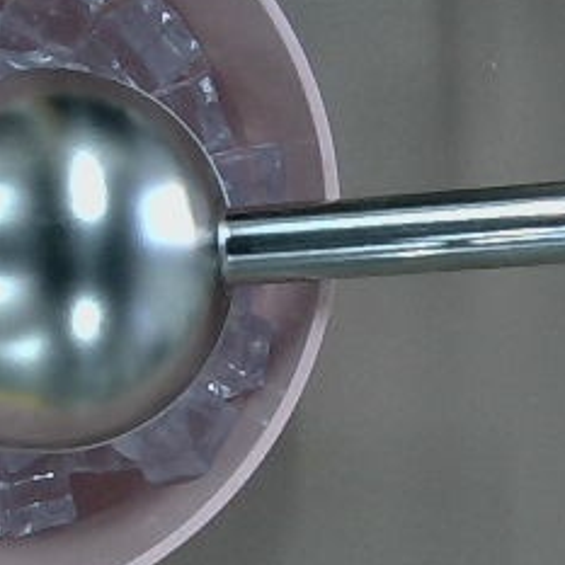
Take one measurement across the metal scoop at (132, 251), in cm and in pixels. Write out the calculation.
True size ≈ 7.8 cm
Opposite edges: (93, 78), (167, 400)
Size in pixels = √((167 − 93)² + (400 − 78)²) = 330 px
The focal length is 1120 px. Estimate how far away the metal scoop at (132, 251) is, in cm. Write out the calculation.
Depth = focal length × true size ÷ size in pixels = 1120 × 7.8 ÷ 330 = 26.5 cm
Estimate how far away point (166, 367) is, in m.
0.266
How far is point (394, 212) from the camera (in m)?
0.255
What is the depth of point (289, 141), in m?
0.294
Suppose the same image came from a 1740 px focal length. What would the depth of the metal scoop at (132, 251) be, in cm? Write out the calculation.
Depth = focal length × true size ÷ size in pixels = 1740 × 7.8 ÷ 330 = 41.1 cm
